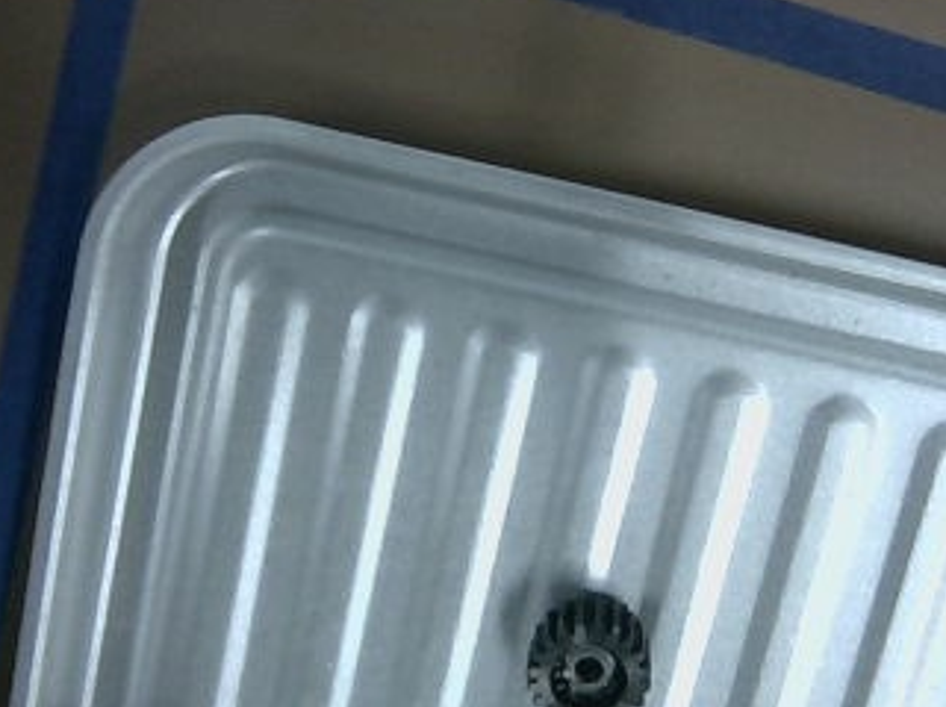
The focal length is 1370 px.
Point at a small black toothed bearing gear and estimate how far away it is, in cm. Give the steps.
Position in the image: (590, 676)
Opposite edges: (528, 661), (646, 661)
Apparent size = 646 - 528 = 118 px
True size: about 2.0 cm
Distance = focal length * true size / apparent size = 1370 * 2.0 / 118 = 23.2 cm
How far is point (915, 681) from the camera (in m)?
0.244
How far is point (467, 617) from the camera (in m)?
0.243
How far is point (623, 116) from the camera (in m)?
0.225
